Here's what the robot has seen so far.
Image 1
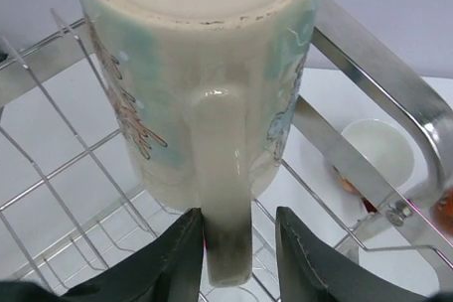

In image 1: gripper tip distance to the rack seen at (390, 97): 8 cm
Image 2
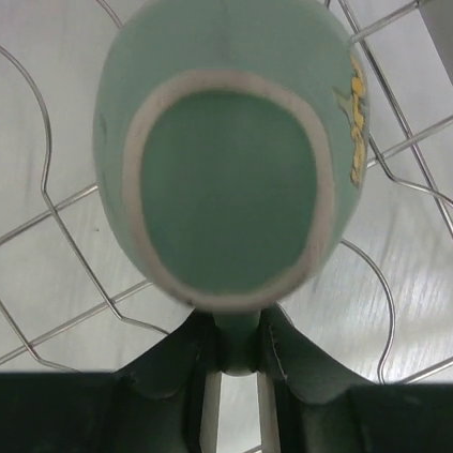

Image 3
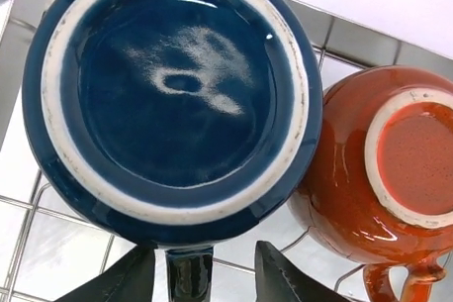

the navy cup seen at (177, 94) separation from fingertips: 6 cm
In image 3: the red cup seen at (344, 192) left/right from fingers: 5 cm to the right
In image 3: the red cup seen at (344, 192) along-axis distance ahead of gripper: 1 cm
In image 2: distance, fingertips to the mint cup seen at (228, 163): 8 cm
